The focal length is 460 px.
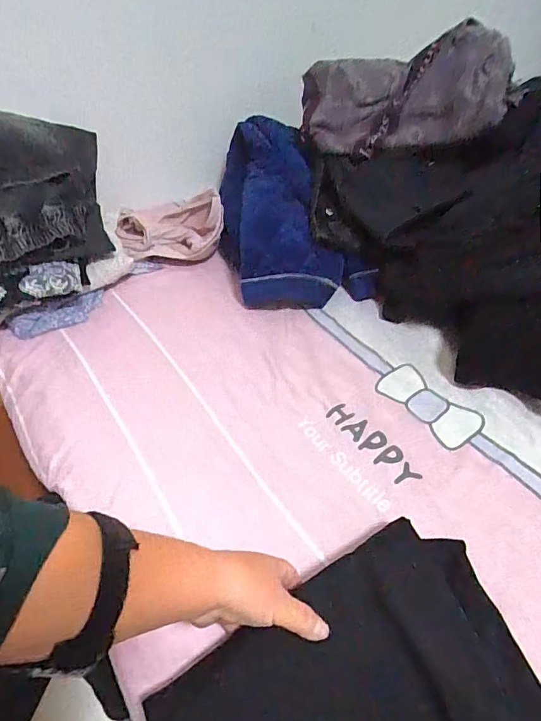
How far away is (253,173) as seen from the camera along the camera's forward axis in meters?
0.891

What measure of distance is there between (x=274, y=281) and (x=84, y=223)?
309 millimetres

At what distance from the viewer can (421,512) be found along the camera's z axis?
497 millimetres

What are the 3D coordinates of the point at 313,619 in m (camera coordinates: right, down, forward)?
(0.034, 0.207, 0.369)

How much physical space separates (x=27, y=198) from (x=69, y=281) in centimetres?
15.4

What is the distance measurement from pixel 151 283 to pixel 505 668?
71.8 cm

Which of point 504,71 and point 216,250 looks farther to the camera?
point 216,250

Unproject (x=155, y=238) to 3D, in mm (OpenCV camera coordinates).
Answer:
(-221, -234, 890)

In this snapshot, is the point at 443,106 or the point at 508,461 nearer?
the point at 508,461

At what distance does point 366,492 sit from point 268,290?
35.9 centimetres

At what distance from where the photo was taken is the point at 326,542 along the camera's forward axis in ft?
1.589

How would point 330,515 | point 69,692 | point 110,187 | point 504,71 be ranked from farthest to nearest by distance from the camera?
point 110,187, point 69,692, point 504,71, point 330,515

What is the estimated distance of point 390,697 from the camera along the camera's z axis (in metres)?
0.370

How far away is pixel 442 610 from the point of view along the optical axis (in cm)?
40.8

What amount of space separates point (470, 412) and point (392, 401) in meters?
0.097

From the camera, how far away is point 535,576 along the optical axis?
0.457m

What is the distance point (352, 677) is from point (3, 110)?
0.946 m

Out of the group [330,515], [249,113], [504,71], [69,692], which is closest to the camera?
[330,515]

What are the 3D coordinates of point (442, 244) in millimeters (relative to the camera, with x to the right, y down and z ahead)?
(262, -177, 708)

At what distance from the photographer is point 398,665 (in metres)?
0.383

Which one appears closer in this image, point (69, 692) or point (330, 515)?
point (330, 515)

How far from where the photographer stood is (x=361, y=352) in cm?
68.5

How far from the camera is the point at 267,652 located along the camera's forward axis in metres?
0.394
